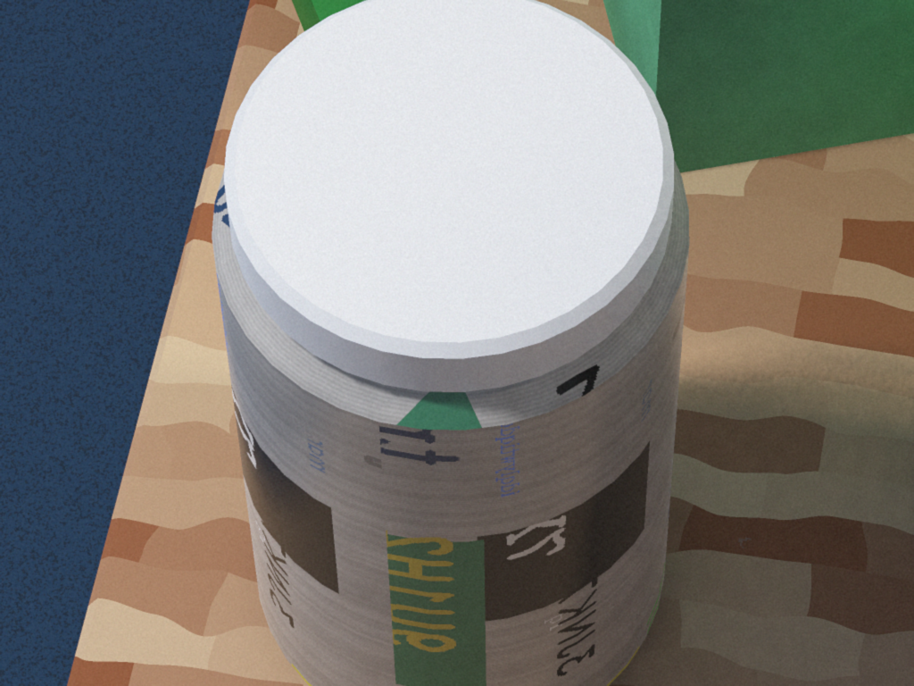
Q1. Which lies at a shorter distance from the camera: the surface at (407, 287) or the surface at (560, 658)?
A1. surface at (407, 287)

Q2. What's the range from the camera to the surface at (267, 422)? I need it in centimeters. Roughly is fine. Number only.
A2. 64

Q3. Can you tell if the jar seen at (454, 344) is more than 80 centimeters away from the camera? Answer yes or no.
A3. No.

